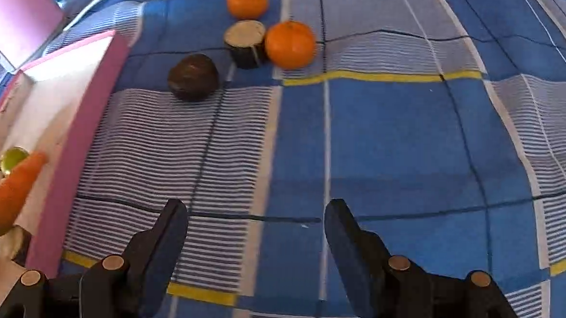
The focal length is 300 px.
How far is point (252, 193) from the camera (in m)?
0.17
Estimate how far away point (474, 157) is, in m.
0.14
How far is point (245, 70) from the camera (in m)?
0.24
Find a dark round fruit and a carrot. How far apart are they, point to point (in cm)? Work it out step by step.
Dark round fruit: at (193, 79), depth: about 21.4 cm
Carrot: at (8, 196), depth: about 15.8 cm
Gap across the image: about 16.1 cm
Depth gap = 21.4 - 15.8 = 5.6 cm
Straight-line distance = sqrt(gap across the image^2 + depth gap^2) = sqrt(16.1^2 + 5.6^2) = 17.0 cm
